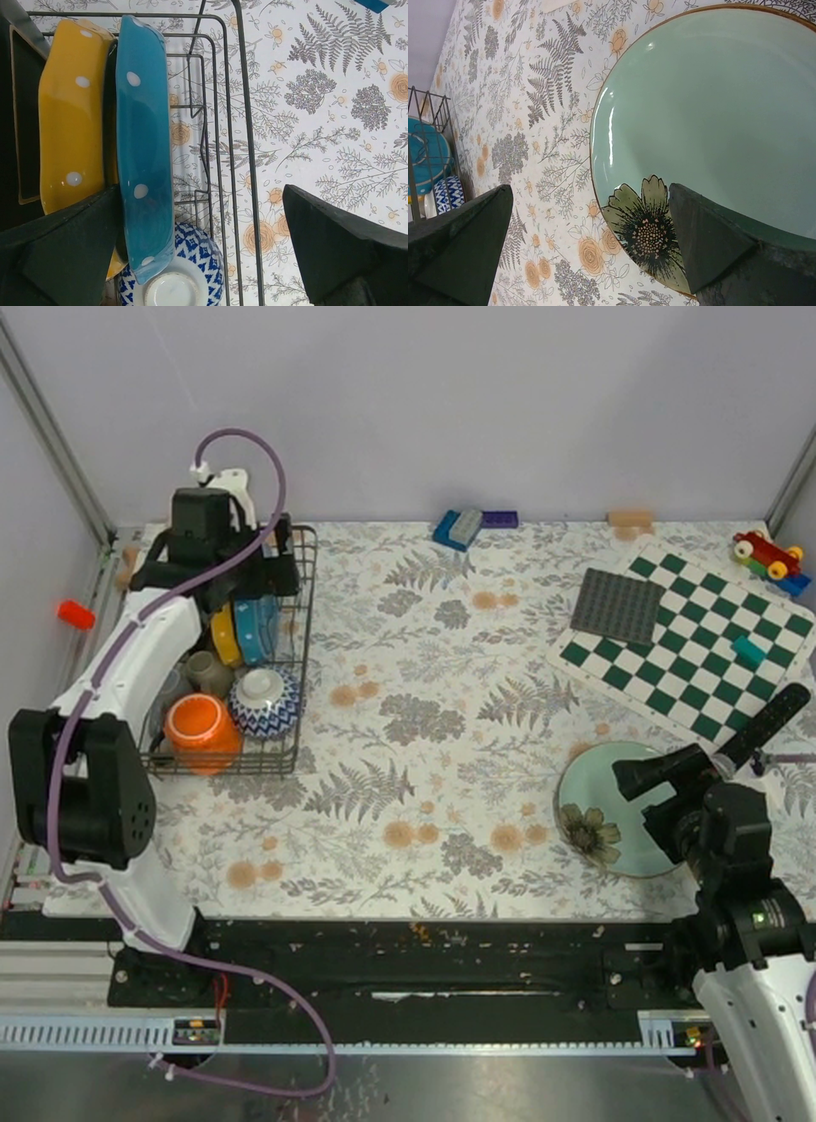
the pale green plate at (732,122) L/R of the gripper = right
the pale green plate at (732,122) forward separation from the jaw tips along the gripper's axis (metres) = 0.058
